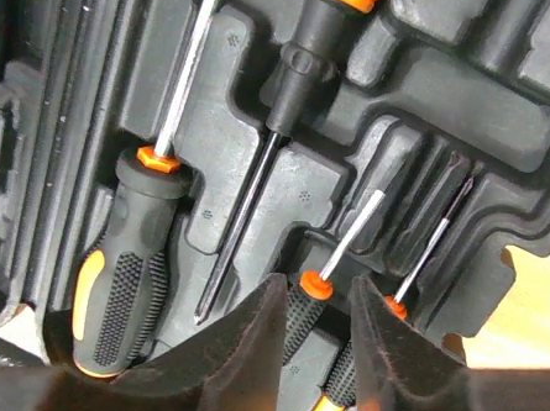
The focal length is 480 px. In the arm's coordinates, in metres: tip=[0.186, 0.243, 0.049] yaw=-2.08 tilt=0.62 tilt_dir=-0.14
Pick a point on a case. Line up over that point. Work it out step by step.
Case: pixel (513, 54)
Where the gripper would land: (330, 271)
Error right in the picture ≈ 0.052 m
Error up in the picture ≈ 0.068 m
Picture right, in the arm's axes = (cos(yaw), sin(yaw)) = (cos(-2.08), sin(-2.08)) = (-0.487, -0.873)
Picture up, in the arm's axes = (-sin(yaw), cos(yaw)) = (0.873, -0.487)
Move = error right * picture right + error up * picture up = 0.052 * (-0.487, -0.873) + 0.068 * (0.873, -0.487) = (0.034, -0.079) m
Target = tip + move = (0.186, 0.243) + (0.034, -0.079) = (0.220, 0.164) m
Distance to move = sqrt(0.034^2 + (-0.079)^2) = 0.086 m
Lined up already (within 0.02 m)? 0.086 >= 0.02, so no
